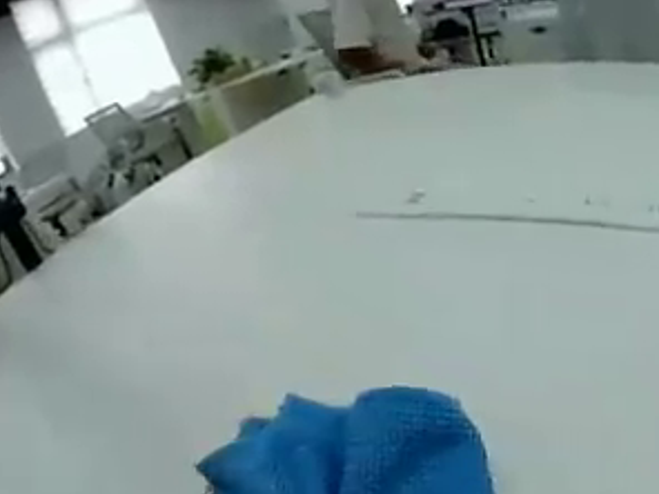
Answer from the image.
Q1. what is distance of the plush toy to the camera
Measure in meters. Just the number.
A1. no plush toy in this image

Q2. Estimate depth: the blue cloth. Measure in meters. Just the number.
A2. 0.113

Q3. Please give distance of the spot at pixel <139, 50> from the spot at pixel <530, 21>. Measure in meters. Just the number.
A3. 4.050

Q4. Please determine how far apart the spot at pixel <45, 330> and the spot at pixel <372, 132> are. Measure in meters. Just the number.
A4. 0.392

